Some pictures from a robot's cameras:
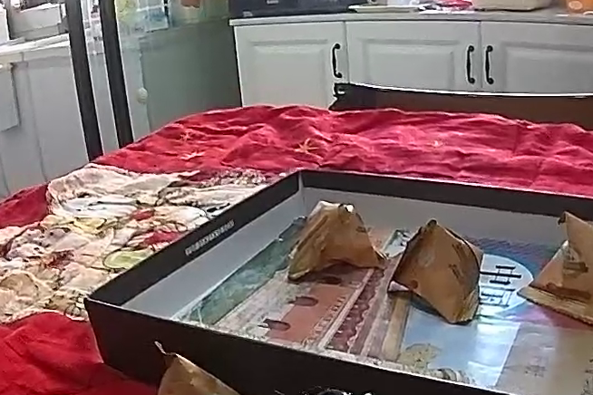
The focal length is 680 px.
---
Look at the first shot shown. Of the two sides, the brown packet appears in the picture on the right.
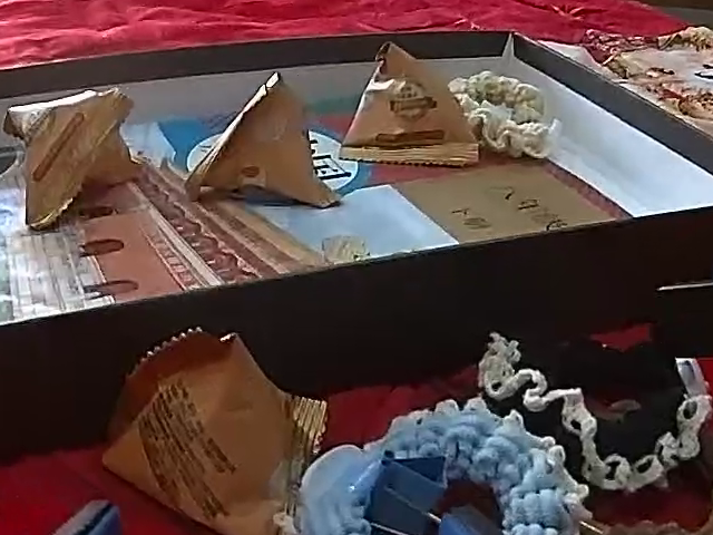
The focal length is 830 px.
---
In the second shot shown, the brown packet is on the left.
